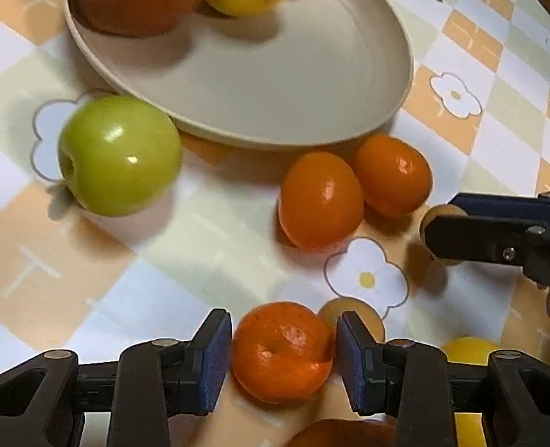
What's the extra depth of point (55, 140) beyond point (44, 378) (mm)?

around 112 mm

I'd like the distance from the camera to point (151, 219). (Unit: mm)

around 197 mm

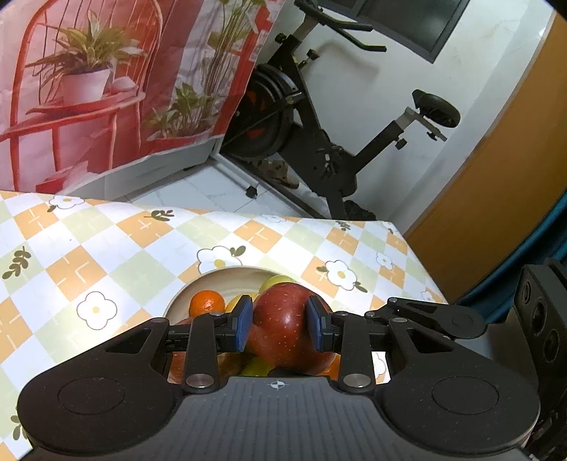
What's the extra depth of point (435, 239) beyond point (415, 327) (mm)?

around 670 mm

I'd like the distance from the camera to point (229, 170). (Unit: mm)

around 1343 mm

